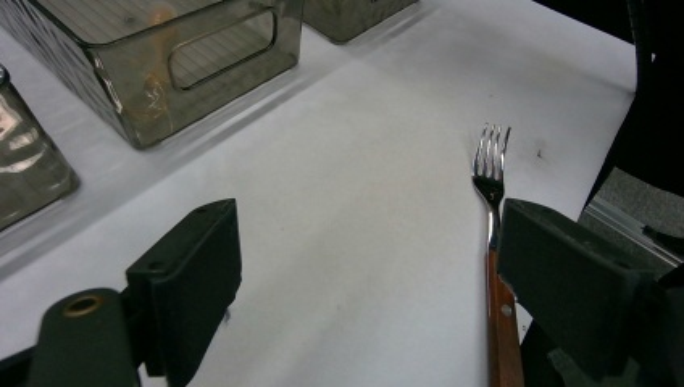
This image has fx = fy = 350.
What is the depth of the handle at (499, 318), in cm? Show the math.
Real span ≈ 1.4 cm
Edge pixels: (487, 319), (514, 318)
Span in pixels = sqrt((514 - 487)^2 + (319 - 318)^2) = 27 px
Distance = focal length * real span / span in pixels = 350 * 1.4 / 27 = 18.1 cm
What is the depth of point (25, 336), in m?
0.16
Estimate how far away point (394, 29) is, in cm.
35.4
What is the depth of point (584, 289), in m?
0.07
